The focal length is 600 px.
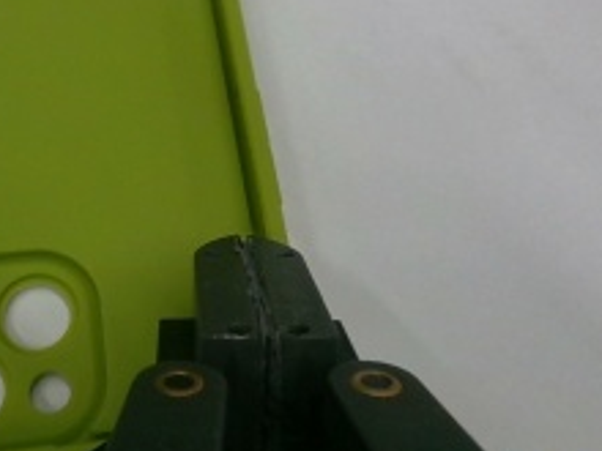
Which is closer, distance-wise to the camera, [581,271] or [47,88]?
[47,88]

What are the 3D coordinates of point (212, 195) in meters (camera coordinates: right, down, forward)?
(-0.019, -0.006, 0.122)

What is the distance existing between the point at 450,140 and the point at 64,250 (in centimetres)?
9.2

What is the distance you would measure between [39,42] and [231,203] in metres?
0.06

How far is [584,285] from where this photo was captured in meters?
0.14

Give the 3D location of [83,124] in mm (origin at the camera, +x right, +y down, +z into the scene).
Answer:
(-47, -22, 124)

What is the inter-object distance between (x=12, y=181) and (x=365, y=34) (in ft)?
0.30

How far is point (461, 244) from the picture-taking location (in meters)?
0.14

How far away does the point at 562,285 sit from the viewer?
0.468ft

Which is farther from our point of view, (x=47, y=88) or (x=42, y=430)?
(x=47, y=88)

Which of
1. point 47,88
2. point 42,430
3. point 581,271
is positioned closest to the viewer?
point 42,430

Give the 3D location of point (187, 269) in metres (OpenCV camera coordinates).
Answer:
(-0.022, 0.008, 0.110)

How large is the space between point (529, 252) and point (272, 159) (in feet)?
0.20

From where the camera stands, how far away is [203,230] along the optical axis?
115 mm

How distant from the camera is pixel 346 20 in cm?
15.4

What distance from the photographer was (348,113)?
5.67 inches

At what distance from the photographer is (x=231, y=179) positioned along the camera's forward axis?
129 millimetres

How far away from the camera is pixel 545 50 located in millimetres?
168

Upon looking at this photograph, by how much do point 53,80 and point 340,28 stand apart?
71mm

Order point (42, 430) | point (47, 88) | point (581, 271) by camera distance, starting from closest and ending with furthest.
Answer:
point (42, 430) < point (47, 88) < point (581, 271)

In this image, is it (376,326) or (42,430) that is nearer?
(42,430)

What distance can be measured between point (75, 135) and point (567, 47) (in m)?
0.13

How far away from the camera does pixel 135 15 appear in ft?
0.45
